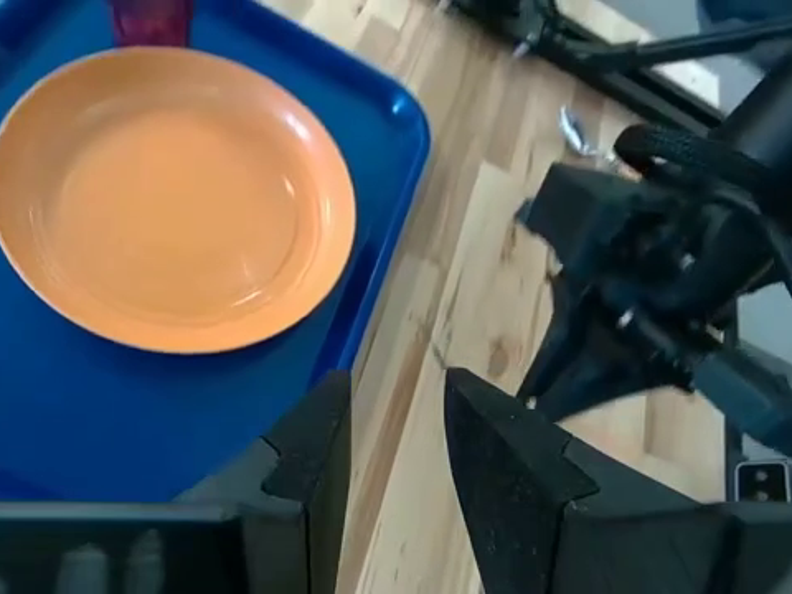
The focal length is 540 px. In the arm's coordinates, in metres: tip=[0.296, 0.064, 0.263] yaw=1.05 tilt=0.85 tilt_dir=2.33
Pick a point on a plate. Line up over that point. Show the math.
Plate: at (172, 198)
Where the gripper would land: (240, 510)
Error right in the image ~ -0.074 m
Error up in the image ~ 0.217 m
Image right, in the arm's axes = (cos(yaw), sin(yaw)) = (cos(1.05), sin(1.05)) = (0.498, 0.867)
Image up, in the arm's axes = (-sin(yaw), cos(yaw)) = (-0.867, 0.498)
Move = error right * image right + error up * image up = -0.074 * (0.498, 0.867) + 0.217 * (-0.867, 0.498) = (-0.225, 0.044) m
Goal = tip + move = (0.296, 0.064) + (-0.225, 0.044) = (0.071, 0.108) m
Length of the move = sqrt((-0.225)**2 + 0.044**2) = 0.229 m
Lined up to begin with (within 0.02 m)? 0.229 >= 0.02, so no
